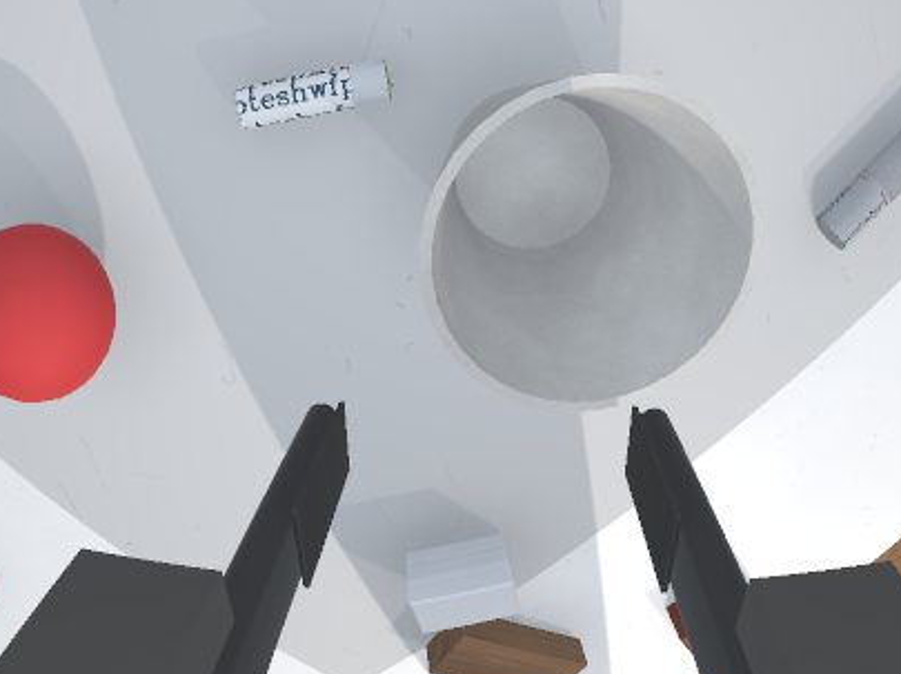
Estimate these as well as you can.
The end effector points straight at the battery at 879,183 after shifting 6 inches right and 1 inch up.
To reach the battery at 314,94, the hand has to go left.
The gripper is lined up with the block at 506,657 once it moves 0 inches right and 9 inches down.
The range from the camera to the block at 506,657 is 12 inches.
